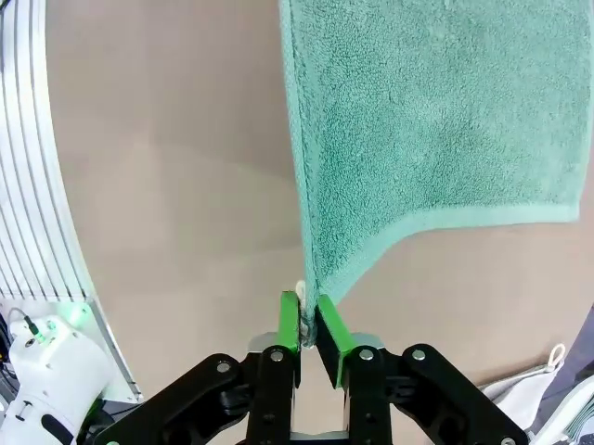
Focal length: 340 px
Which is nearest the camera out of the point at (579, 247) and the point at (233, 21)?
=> point at (233, 21)
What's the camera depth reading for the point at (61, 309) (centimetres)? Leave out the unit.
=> 42.8
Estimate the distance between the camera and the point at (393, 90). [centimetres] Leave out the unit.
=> 19.7
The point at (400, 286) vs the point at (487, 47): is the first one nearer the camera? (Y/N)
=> N
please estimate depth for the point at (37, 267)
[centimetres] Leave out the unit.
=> 40.9
